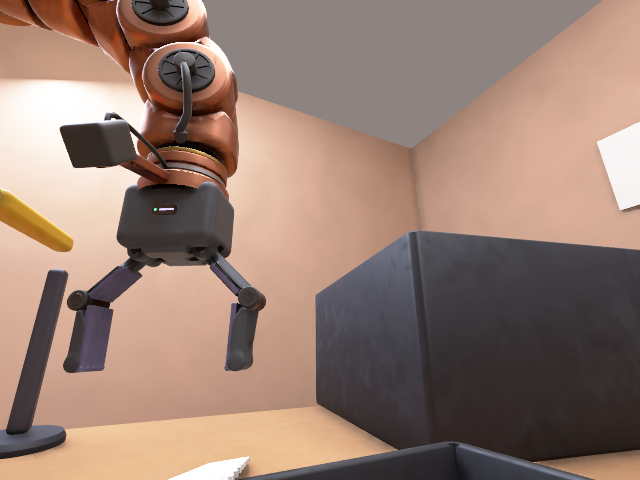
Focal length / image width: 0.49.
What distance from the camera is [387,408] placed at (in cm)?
49.5

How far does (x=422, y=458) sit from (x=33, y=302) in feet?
4.959

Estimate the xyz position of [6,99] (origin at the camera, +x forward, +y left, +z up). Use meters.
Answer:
(1.389, 1.336, 0.599)

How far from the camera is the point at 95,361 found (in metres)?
0.229

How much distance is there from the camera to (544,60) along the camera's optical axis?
1.661 meters

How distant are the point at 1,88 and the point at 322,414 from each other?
6.036 feet

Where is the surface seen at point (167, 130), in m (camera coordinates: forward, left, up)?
(0.248, 0.116, 0.083)

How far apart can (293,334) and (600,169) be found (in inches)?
61.27

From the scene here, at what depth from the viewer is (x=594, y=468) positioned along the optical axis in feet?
1.263

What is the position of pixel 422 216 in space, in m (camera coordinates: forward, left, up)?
(2.300, -0.724, 0.166)

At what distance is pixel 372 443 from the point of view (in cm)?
50.1

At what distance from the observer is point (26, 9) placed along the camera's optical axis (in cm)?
30.1

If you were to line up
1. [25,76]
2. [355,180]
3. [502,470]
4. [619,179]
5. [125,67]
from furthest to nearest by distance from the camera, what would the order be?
[355,180]
[25,76]
[619,179]
[125,67]
[502,470]

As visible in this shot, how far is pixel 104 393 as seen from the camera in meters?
1.246

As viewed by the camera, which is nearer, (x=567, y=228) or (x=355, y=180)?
(x=567, y=228)

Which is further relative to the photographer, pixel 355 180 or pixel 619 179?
pixel 355 180

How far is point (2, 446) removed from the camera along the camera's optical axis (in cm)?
45.4

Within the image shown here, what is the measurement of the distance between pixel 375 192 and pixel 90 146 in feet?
6.939

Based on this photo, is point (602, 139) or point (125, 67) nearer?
point (125, 67)

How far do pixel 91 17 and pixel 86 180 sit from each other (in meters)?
1.420

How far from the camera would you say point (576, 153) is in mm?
1469

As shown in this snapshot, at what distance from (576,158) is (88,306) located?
1854 mm

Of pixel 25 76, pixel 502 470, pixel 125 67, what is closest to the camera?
pixel 502 470
